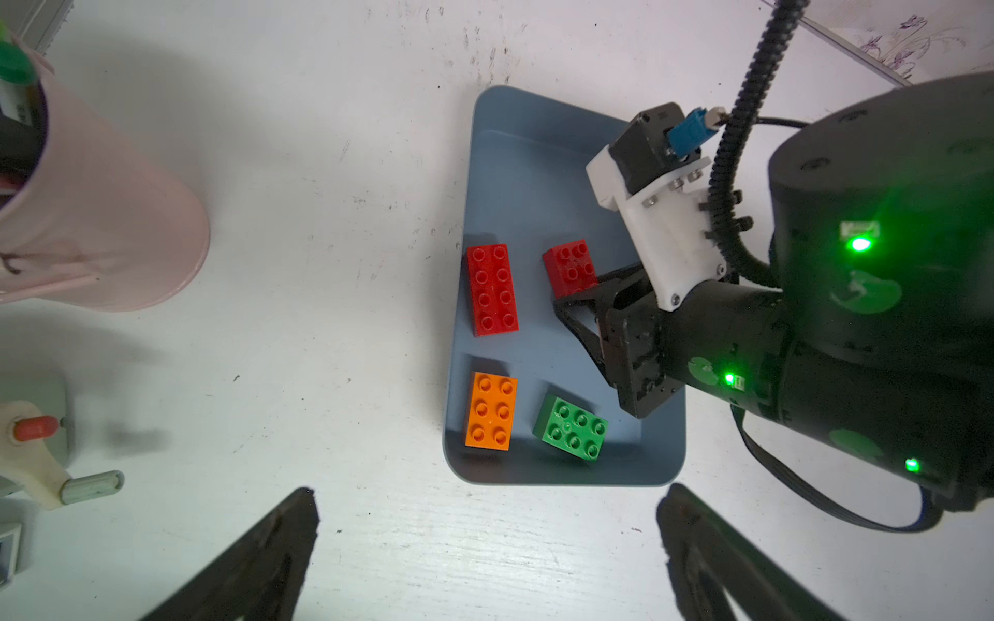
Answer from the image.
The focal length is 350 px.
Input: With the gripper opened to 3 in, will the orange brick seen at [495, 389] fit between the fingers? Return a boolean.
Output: true
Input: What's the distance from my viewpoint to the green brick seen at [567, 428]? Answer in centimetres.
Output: Roughly 26.0 cm from the viewpoint.
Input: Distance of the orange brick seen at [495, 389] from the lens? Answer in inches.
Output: Roughly 9.8 in.
